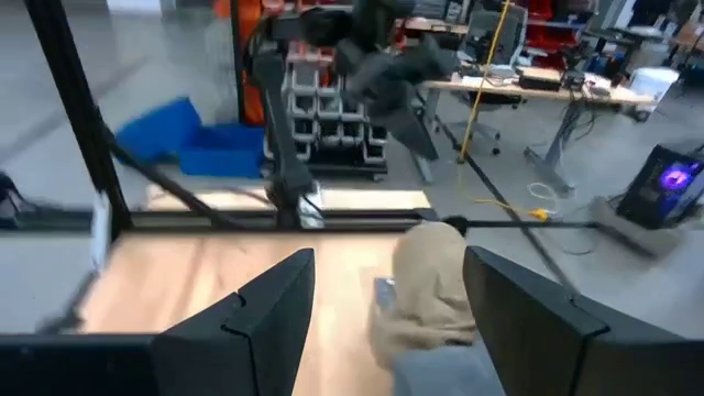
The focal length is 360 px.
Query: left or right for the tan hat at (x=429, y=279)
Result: right
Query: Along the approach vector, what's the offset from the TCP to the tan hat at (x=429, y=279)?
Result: about 30.3 cm
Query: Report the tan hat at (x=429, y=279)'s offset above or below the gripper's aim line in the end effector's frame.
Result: down: 20.6 cm
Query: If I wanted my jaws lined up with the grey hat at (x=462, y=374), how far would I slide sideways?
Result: right: 9.4 cm
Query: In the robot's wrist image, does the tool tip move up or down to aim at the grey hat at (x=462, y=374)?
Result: down
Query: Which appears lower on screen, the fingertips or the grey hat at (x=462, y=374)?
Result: the grey hat at (x=462, y=374)
